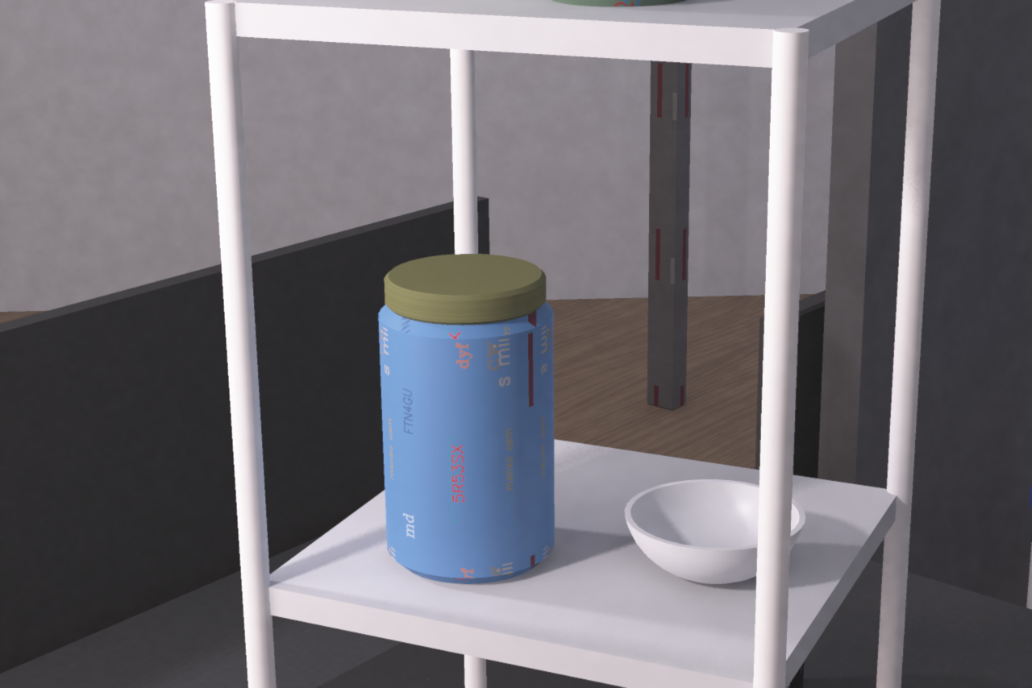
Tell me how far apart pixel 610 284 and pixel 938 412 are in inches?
88.98

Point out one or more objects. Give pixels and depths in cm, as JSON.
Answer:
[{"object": "bowl", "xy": [702, 525], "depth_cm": 95.6}]

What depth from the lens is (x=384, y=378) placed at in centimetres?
90.3

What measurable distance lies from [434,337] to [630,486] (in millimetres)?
209

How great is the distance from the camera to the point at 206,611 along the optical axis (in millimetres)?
1578

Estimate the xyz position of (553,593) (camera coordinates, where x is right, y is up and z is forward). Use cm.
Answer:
(1.8, -12.2, 90.3)

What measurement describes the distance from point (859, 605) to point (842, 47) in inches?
30.70

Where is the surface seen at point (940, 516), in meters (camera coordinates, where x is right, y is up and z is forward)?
(0.563, -0.229, 2.439)

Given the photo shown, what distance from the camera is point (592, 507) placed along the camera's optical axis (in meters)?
1.006

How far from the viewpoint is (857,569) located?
0.947m

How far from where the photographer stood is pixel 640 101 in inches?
175.71

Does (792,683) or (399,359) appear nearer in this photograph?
(399,359)

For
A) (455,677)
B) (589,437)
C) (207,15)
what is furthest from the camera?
(589,437)

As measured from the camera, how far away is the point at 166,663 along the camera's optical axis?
148.8cm

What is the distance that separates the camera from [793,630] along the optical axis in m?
0.862

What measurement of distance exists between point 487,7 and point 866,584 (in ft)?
3.098

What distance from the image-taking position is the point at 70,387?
1522 mm

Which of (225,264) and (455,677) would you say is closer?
(225,264)
